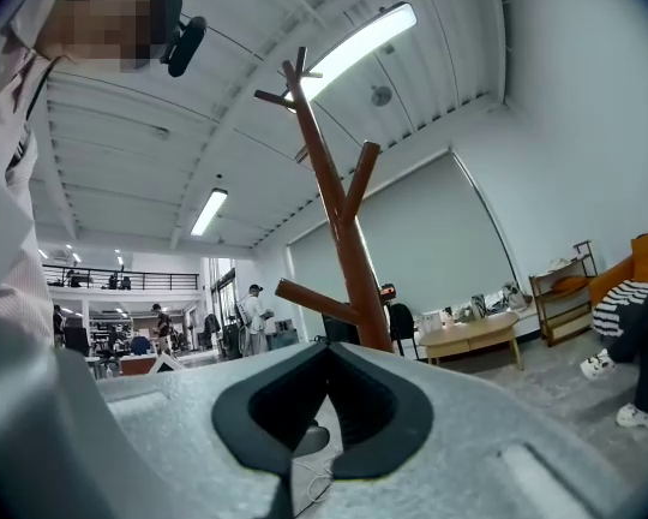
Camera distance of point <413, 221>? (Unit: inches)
approximately 91.9in
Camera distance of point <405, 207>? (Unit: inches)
approximately 95.0in
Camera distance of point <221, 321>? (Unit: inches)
approximately 180.2in
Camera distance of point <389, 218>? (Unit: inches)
approximately 101.0in
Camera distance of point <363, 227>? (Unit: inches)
approximately 112.6in
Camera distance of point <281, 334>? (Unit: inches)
approximately 120.5in
